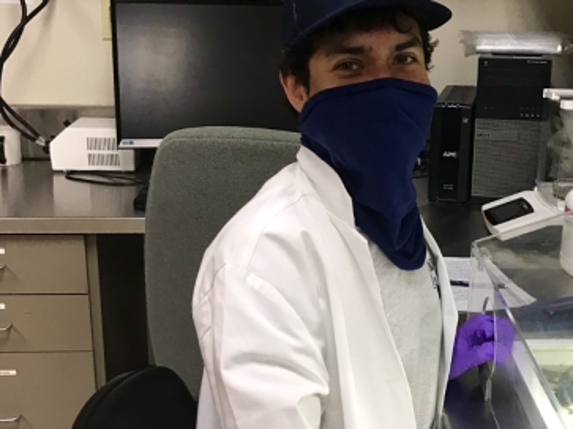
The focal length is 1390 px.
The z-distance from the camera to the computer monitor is 3.57 m.
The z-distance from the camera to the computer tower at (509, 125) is 3.35 m.
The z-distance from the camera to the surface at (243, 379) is 1.77 m.
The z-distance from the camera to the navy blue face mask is 2.00 m.
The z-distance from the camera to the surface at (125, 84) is 3.56 m.
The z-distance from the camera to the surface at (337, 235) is 1.94 m.
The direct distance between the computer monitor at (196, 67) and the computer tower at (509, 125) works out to 0.83 m.
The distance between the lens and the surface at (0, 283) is 3.28 m.
